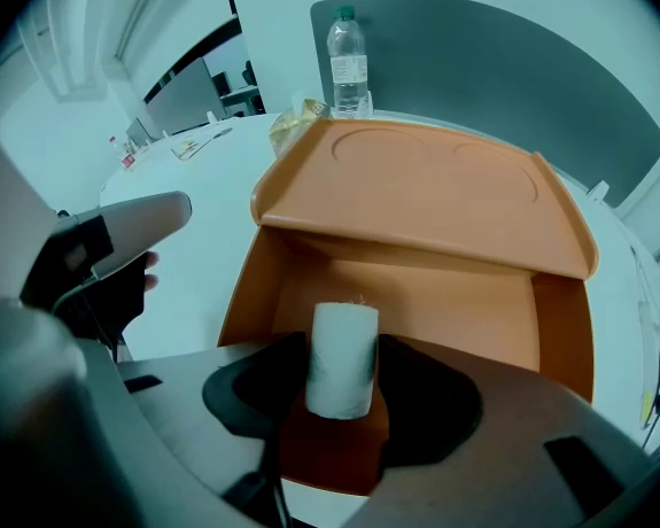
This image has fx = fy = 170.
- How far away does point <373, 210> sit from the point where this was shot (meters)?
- The depth is 0.098 meters.
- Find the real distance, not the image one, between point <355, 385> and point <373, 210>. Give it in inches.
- Just about 3.9 inches.
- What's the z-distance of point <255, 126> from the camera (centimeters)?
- Approximately 38.7 centimeters.
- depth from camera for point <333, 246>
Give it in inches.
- It's roughly 5.0 inches from the lens.
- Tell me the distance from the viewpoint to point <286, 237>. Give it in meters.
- Around 0.128 meters.
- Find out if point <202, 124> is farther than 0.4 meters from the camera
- Yep
